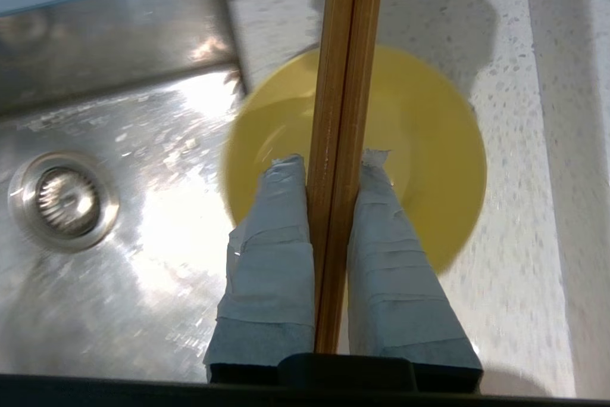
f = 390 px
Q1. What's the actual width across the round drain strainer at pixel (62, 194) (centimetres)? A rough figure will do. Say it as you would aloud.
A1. twelve centimetres

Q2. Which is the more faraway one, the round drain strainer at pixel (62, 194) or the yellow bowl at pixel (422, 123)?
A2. the round drain strainer

